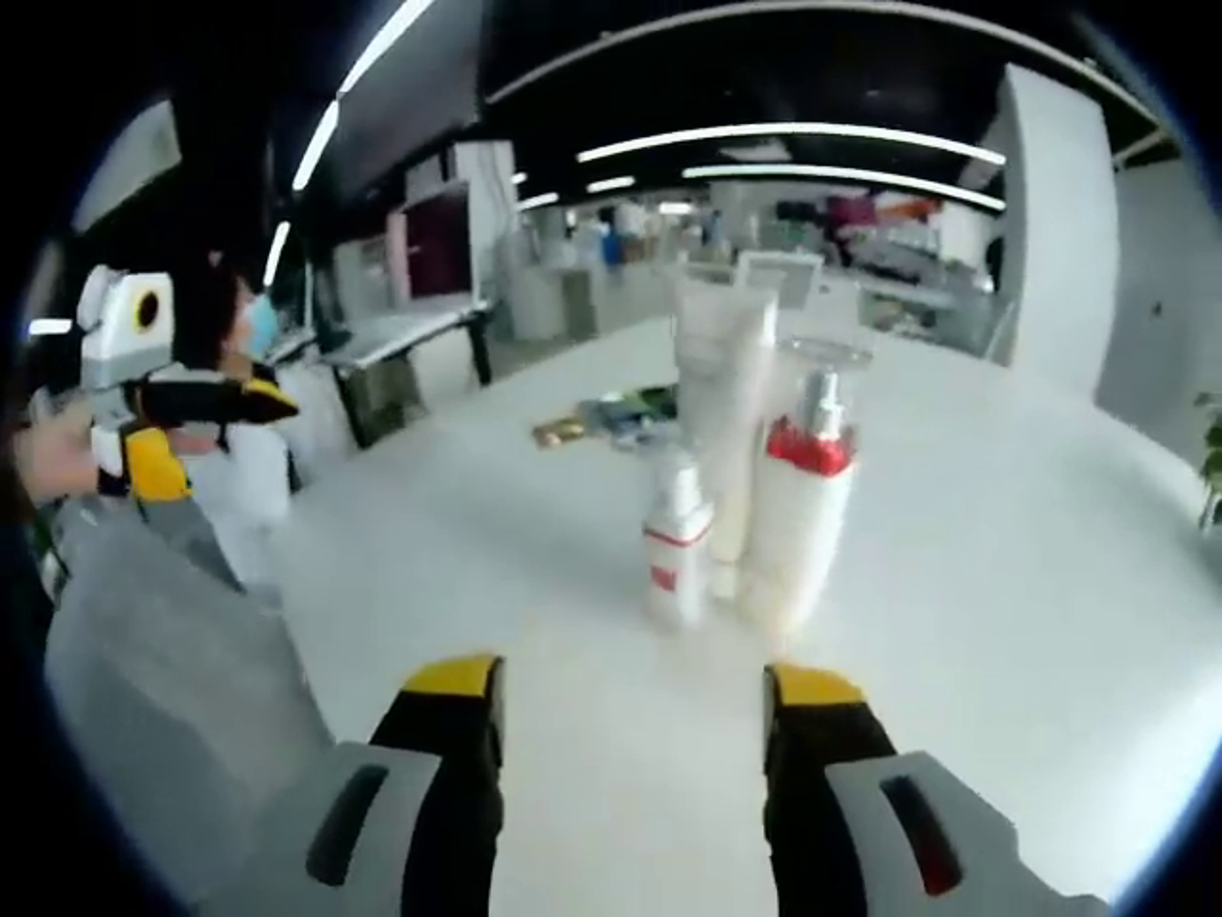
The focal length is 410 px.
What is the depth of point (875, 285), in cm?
191.7
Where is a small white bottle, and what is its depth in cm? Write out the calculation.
Location: (680, 516)
Edge pixels: (643, 532), (708, 539)
Apparent size = √((708 - 643)² + (539 - 532)²) = 65 px
True size ≈ 3.1 cm
Distance = focal length · true size / apparent size = 410 · 3.1 / 65 = 19.6 cm
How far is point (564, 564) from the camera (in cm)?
29.0
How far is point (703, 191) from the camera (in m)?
4.177
